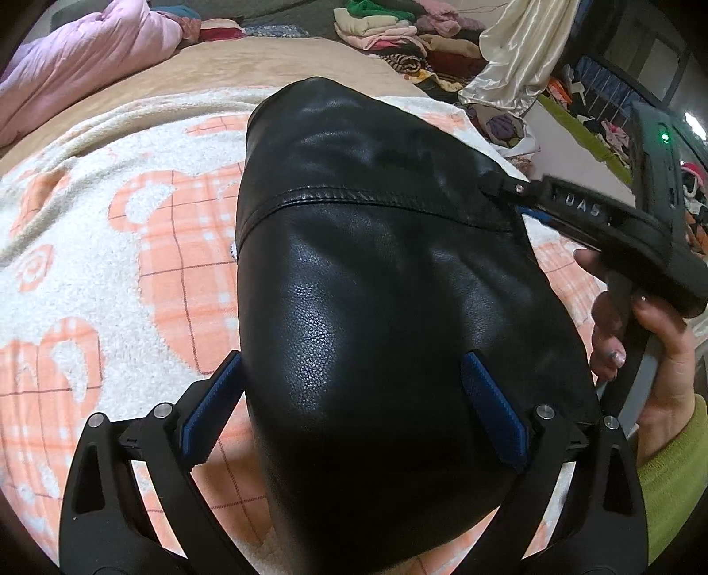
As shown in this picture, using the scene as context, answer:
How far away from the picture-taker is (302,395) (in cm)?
8.3

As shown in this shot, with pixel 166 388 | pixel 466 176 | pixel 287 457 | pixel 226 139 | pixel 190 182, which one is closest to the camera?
pixel 287 457

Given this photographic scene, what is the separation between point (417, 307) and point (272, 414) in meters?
0.072

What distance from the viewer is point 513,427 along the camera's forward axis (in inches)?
2.49

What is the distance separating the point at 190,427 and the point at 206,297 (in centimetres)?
12.3

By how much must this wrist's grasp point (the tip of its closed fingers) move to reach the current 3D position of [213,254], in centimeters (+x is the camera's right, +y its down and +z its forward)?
(-10.7, -5.5, 5.7)

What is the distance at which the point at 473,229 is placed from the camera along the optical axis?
0.496 ft

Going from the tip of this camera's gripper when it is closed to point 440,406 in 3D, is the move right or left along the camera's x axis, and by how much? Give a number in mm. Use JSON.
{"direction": "right", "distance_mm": 35}

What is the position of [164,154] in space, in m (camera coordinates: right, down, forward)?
(-0.217, -0.147, 0.232)

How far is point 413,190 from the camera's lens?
142mm

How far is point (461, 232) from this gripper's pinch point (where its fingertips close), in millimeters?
89

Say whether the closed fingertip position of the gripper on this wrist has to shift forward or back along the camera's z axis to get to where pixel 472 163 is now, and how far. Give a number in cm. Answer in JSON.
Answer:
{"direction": "forward", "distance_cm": 4.6}

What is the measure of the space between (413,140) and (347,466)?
182mm

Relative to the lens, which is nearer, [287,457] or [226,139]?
[287,457]

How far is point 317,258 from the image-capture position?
0.103 meters

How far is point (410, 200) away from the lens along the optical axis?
0.449 ft

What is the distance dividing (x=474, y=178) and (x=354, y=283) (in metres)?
0.132

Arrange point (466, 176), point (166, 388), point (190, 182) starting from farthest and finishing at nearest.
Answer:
point (190, 182), point (466, 176), point (166, 388)

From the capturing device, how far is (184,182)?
0.729 feet

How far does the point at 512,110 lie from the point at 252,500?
1934 mm

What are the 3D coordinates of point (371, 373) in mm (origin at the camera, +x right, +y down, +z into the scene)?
(6, 32, 93)

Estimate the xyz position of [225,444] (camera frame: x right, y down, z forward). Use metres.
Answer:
(-0.072, 0.091, 0.119)

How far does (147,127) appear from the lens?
0.254 metres

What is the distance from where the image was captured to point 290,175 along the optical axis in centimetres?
12.1

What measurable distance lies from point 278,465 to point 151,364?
0.371 ft

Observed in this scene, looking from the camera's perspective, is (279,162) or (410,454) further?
(279,162)

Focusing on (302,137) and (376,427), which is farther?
(302,137)
